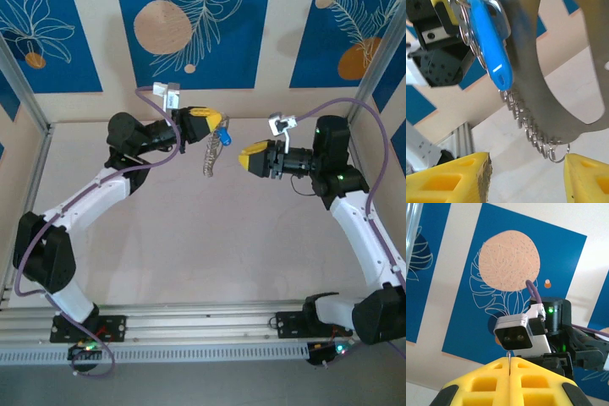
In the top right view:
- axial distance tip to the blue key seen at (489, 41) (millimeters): 30
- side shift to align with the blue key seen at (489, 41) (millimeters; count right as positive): -19
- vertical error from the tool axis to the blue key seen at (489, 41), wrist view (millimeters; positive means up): +48
